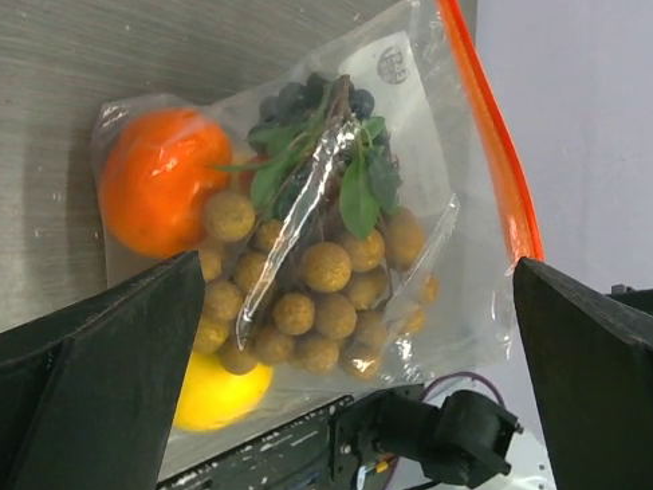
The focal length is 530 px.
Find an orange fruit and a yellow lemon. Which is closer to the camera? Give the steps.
Orange fruit: at (157, 180), depth ≈ 27.1 cm
Yellow lemon: at (217, 398), depth ≈ 30.0 cm
Comparison: 27.1 < 30.0
Closer: orange fruit
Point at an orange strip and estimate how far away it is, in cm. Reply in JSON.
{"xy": [520, 231], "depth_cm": 24.3}
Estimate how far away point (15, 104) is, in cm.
27.7
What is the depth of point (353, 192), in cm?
29.3
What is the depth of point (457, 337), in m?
0.286
